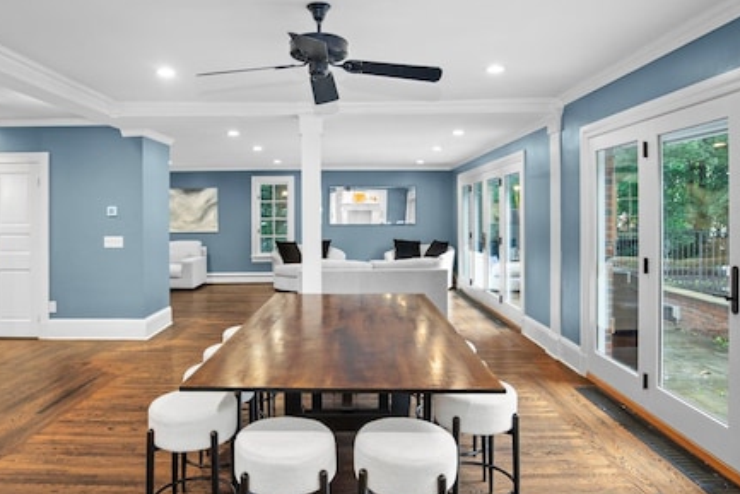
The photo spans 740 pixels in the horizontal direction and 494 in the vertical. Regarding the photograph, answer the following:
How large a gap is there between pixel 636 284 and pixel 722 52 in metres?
1.58

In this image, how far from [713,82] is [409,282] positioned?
12.5 ft

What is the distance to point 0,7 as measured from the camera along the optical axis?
283cm

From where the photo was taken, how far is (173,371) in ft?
15.7

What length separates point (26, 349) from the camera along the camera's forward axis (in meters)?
5.46

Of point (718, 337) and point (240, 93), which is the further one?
point (240, 93)

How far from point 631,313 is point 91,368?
440 centimetres

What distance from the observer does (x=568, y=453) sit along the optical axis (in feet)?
10.4

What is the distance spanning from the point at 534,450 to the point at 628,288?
1540 mm

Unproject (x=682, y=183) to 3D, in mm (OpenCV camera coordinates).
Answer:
(1833, -372, 3409)

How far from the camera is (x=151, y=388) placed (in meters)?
4.28

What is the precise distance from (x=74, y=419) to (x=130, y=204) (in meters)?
2.92

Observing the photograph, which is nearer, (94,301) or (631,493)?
(631,493)

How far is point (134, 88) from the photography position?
4617mm

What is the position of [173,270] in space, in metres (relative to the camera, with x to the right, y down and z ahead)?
(-3.55, 0.43, 9.98)

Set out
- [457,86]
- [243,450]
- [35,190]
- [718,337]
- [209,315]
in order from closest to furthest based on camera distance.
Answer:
[243,450] < [718,337] < [457,86] < [35,190] < [209,315]

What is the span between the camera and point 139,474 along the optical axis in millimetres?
2825

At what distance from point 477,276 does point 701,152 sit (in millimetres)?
6188

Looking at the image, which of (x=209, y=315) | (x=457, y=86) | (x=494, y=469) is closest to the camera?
(x=494, y=469)

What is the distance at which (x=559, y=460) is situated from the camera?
3.07 meters

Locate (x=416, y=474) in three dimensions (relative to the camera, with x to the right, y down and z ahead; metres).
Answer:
(0.15, 0.73, 1.82)

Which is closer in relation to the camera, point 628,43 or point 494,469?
point 494,469

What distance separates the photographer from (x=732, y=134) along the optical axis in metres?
2.88
